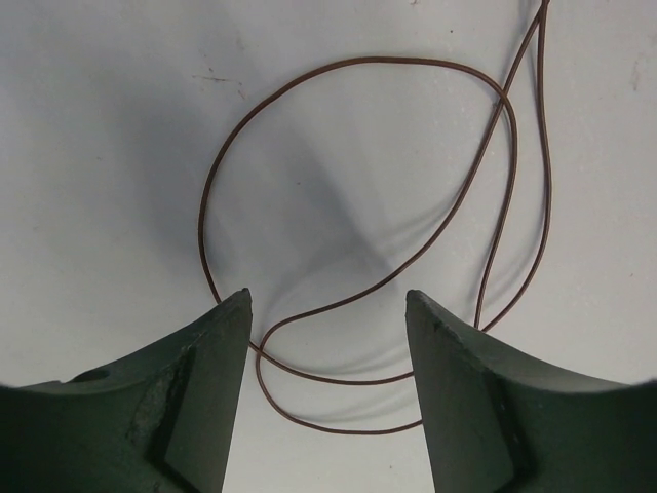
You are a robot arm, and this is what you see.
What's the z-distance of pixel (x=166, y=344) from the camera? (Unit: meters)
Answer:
0.093m
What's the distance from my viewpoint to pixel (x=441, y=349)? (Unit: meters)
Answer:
0.100m
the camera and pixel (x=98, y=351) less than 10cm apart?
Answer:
no
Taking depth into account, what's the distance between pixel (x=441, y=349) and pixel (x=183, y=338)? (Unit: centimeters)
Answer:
6.3cm
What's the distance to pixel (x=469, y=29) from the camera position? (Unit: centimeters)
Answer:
12.8cm
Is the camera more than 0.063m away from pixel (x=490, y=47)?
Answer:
yes
